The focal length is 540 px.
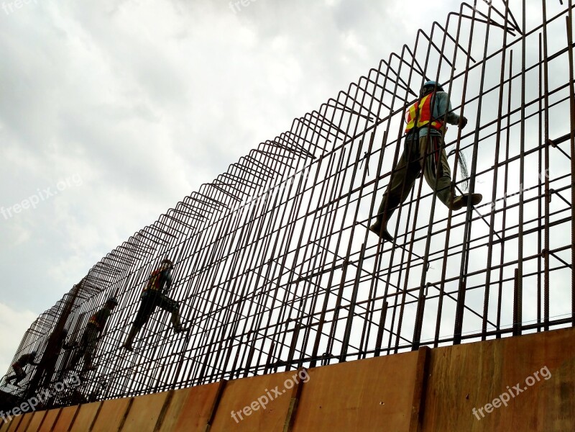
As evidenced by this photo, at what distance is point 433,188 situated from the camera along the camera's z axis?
468cm

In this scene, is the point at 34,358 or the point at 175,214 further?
the point at 34,358

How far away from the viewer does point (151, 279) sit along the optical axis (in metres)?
10.7

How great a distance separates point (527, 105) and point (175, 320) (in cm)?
605

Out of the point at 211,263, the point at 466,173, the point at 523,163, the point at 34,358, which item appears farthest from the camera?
the point at 34,358

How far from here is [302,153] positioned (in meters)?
8.36

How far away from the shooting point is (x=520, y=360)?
117 inches

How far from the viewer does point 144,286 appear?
11523mm

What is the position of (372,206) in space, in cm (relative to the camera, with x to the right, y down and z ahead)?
(82, -9, 521)

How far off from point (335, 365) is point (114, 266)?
36.9 ft

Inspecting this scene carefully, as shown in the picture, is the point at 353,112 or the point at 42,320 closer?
the point at 353,112

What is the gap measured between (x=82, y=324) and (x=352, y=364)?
12.2 meters

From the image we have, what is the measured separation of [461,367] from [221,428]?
2845 mm

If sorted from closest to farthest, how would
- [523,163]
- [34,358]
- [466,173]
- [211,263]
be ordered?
[523,163] → [466,173] → [211,263] → [34,358]

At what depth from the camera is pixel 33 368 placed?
55.1 feet

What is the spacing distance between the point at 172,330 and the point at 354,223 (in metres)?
4.49

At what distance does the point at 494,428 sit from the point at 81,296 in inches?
579

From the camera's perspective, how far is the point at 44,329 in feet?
61.5

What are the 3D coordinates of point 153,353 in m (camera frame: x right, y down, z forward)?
(-2.21, 2.27, 8.88)

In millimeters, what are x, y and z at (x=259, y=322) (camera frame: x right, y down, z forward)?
(-339, 1266, 6438)

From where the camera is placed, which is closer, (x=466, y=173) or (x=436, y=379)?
(x=436, y=379)

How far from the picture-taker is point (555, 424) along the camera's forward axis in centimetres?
264

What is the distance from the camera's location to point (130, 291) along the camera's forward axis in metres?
12.4
